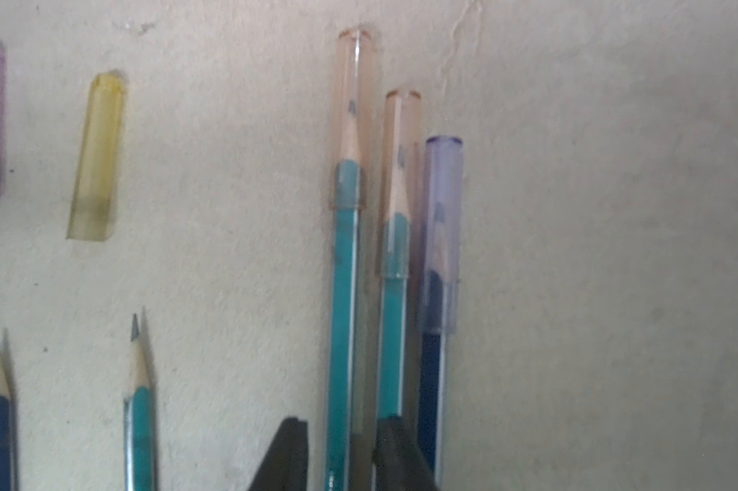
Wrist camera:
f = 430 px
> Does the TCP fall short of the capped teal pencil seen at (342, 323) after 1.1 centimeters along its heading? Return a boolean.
True
